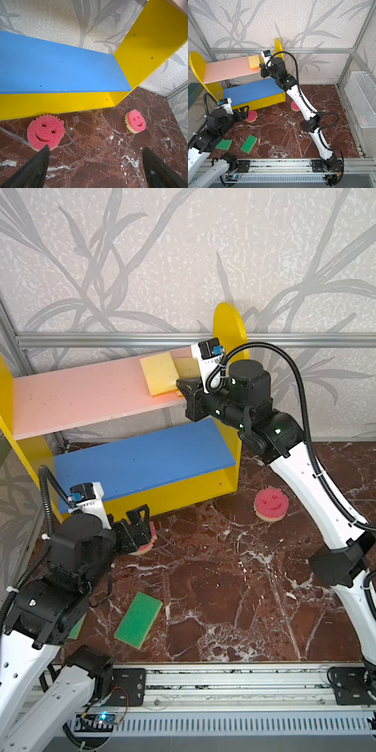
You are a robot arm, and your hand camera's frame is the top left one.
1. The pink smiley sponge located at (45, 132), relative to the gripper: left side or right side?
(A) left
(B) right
A
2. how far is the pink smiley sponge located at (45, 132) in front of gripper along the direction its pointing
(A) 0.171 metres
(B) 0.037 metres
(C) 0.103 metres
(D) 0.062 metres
A
